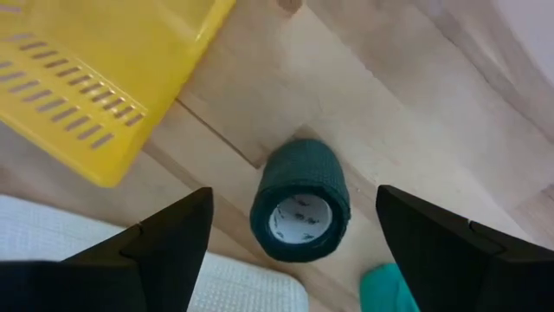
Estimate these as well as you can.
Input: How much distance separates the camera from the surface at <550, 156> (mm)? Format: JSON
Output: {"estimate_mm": 155}
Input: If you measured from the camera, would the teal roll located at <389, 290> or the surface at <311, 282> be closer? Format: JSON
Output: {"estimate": "teal roll located at <389, 290>"}
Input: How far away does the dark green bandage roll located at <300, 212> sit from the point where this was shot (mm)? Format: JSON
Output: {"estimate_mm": 143}
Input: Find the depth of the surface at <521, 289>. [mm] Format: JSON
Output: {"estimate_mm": 54}
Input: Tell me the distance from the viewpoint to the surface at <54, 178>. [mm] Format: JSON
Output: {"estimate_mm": 208}
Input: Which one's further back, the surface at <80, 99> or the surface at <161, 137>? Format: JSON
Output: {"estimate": "surface at <161, 137>"}
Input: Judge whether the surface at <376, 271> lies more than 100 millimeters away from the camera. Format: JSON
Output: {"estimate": true}
